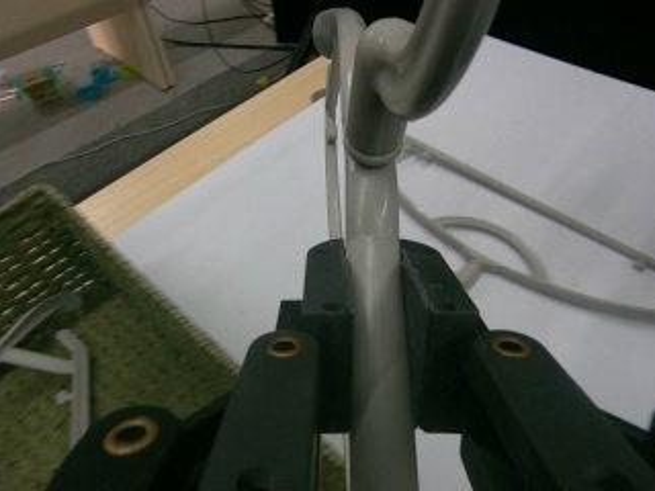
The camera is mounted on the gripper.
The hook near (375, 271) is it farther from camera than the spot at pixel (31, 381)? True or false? false
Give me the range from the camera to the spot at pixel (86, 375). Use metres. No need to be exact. Maybe 0.35 m.
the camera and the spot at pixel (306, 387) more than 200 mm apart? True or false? false
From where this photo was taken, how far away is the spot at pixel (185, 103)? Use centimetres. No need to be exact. Roughly 172 cm.
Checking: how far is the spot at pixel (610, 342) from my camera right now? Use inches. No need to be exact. Close to 14 in.
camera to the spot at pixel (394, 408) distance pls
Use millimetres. It's roughly 83 mm from the lens.
